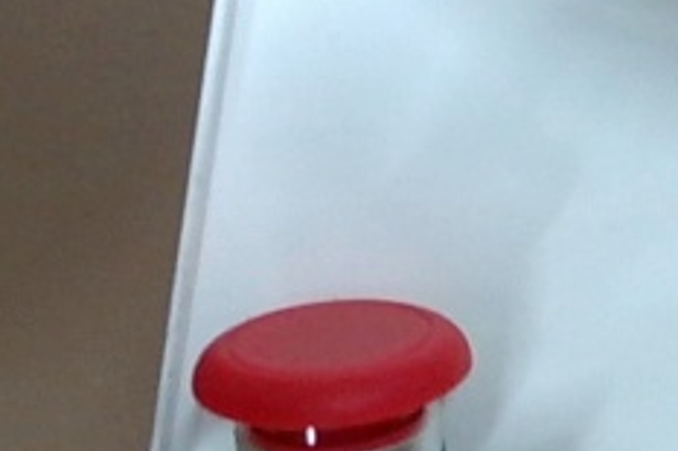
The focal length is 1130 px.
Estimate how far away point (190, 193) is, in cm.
16.7
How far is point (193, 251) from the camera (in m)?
0.168
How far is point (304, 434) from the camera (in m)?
0.151
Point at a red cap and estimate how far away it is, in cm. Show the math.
Location: (339, 373)
Opposite edges: (193, 378), (461, 378)
Size in pixels = 461 − 193 = 268 px
Actual size ≈ 3.7 cm
Depth = focal length × actual size / size in pixels = 1130 × 3.7 / 268 = 15.6 cm
